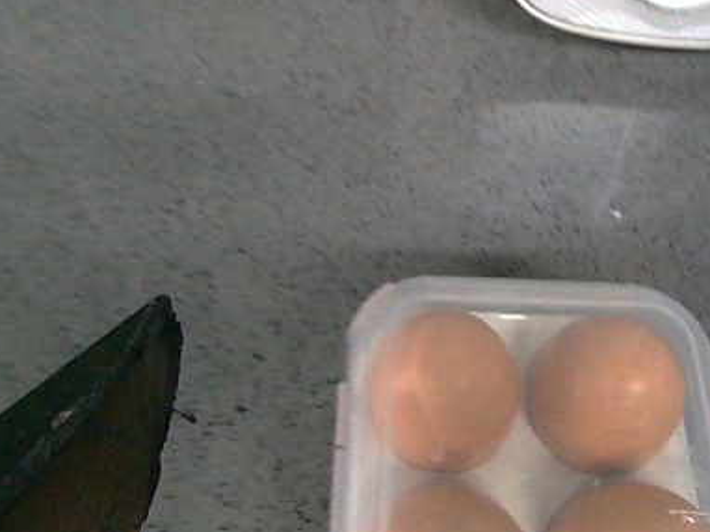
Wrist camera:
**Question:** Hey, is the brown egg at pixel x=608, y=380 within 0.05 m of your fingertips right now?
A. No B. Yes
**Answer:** A

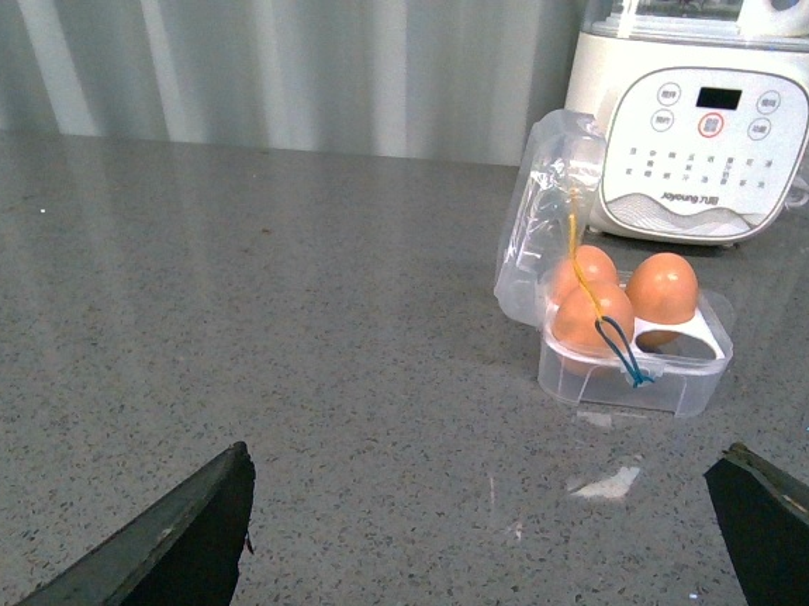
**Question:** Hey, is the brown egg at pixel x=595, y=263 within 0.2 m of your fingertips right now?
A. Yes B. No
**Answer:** B

